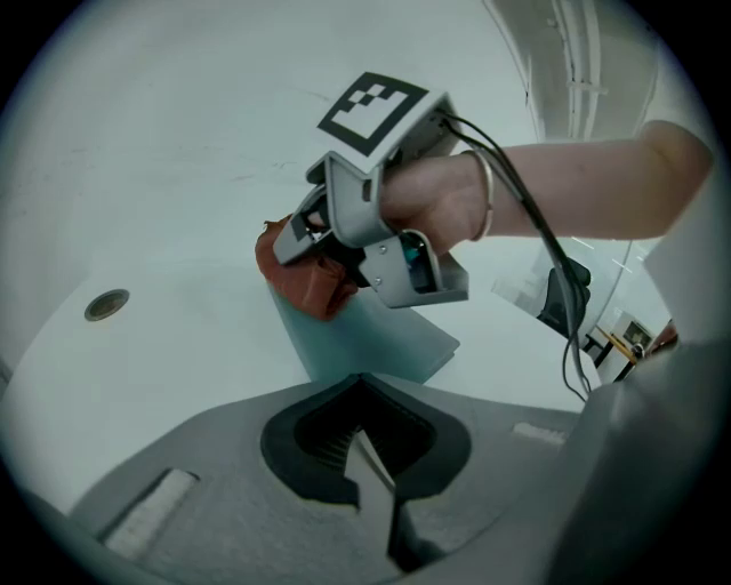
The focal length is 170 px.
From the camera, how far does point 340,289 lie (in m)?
0.153

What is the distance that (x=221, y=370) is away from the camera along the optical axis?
10.0cm

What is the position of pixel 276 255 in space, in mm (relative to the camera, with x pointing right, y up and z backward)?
(-89, 35, -161)

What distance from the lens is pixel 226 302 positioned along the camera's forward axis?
0.163m

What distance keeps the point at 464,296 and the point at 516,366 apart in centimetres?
18.6

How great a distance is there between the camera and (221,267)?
217mm

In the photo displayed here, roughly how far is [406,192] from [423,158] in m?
0.034

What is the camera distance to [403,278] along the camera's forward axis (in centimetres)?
12.1

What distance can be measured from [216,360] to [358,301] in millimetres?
158

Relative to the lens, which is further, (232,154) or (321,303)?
(232,154)

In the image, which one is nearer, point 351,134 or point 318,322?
point 351,134

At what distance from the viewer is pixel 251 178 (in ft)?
0.705

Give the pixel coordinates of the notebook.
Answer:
(372, 341)

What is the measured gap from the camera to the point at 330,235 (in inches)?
5.21

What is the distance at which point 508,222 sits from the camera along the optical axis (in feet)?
0.322

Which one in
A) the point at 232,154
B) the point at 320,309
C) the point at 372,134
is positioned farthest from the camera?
the point at 232,154

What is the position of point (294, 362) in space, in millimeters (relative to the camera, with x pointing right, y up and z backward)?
(-58, -60, -130)

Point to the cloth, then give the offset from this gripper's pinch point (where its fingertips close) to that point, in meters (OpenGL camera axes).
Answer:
(298, 271), offset (-0.070, 0.071, -0.045)

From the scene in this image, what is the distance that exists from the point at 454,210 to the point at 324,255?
108mm
